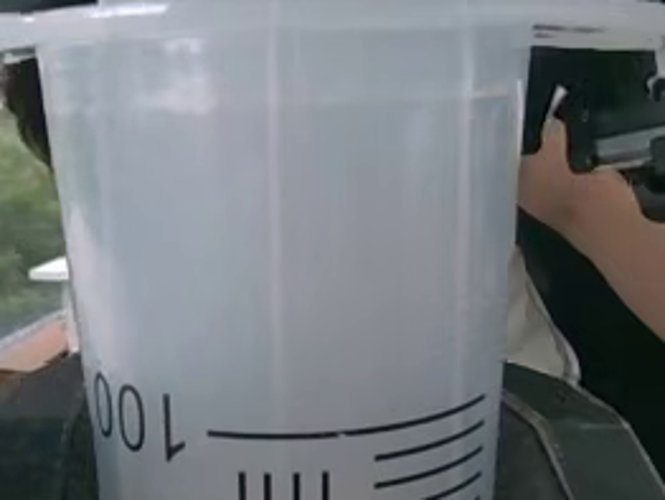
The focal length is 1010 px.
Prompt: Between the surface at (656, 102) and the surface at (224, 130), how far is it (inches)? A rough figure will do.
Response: About 4 in.

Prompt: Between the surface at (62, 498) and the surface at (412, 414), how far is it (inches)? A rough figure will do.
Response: About 1 in.

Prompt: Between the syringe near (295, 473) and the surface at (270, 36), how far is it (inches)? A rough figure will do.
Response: About 1 in.

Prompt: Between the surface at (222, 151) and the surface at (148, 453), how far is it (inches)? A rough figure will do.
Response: About 1 in.

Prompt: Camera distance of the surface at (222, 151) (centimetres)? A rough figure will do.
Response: 7 cm or so.

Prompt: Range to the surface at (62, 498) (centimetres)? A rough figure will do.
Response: Maybe 7 cm.

